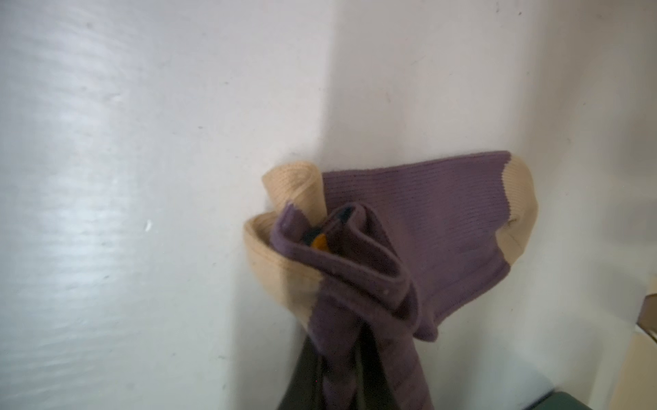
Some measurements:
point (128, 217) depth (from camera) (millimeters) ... 76
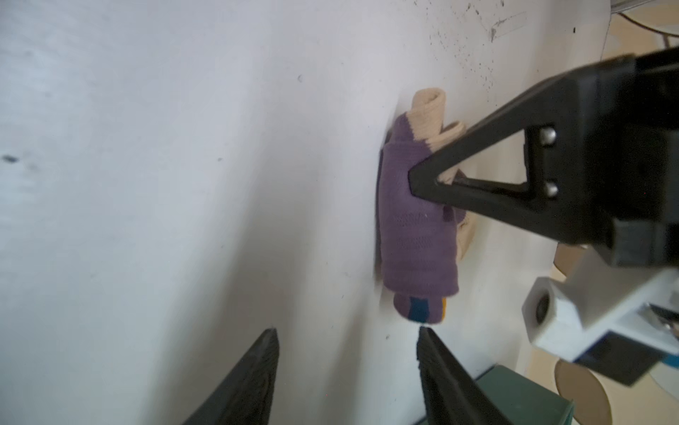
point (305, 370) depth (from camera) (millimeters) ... 143
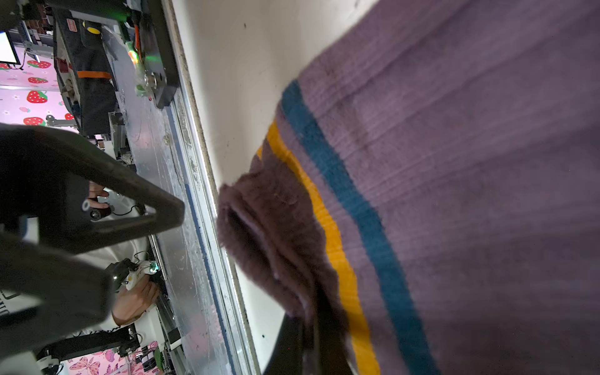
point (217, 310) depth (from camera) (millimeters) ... 229
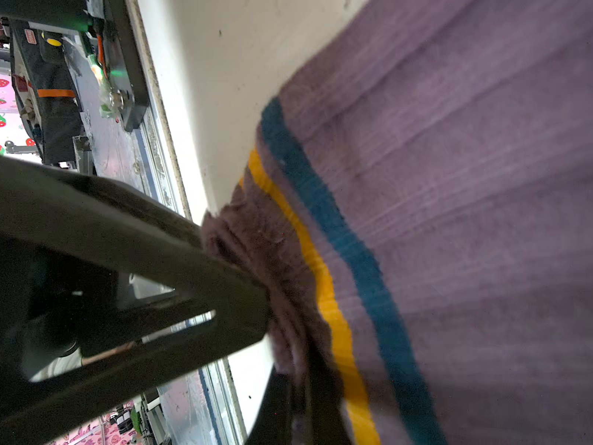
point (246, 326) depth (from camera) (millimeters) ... 72
